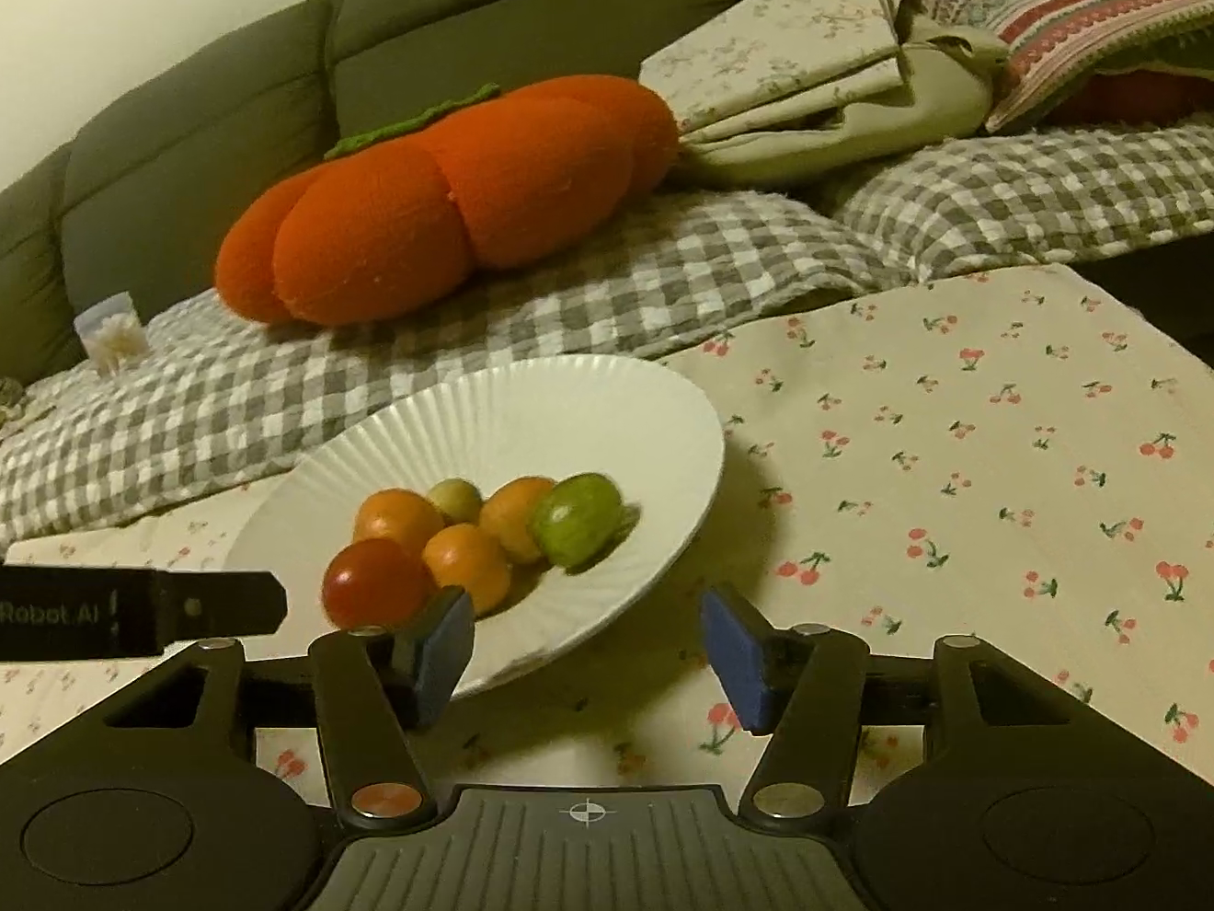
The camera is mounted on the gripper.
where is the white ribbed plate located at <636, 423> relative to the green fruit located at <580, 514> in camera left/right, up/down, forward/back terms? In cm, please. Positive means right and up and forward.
[2.2, 3.1, 5.5]
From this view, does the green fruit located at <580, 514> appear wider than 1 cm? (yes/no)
Yes.
